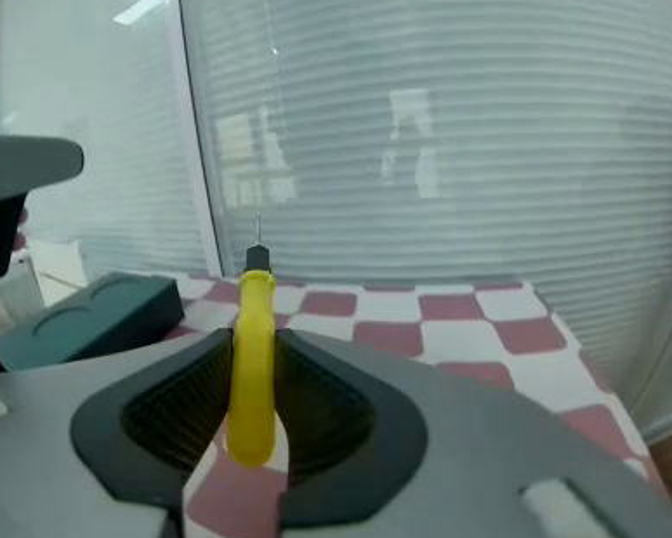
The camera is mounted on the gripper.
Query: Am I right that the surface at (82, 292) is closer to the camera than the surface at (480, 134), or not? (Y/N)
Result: Y
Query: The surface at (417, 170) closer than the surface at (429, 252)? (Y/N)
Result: Y
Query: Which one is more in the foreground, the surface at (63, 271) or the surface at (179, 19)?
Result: the surface at (179, 19)
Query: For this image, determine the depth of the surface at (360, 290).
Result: 41.5 centimetres
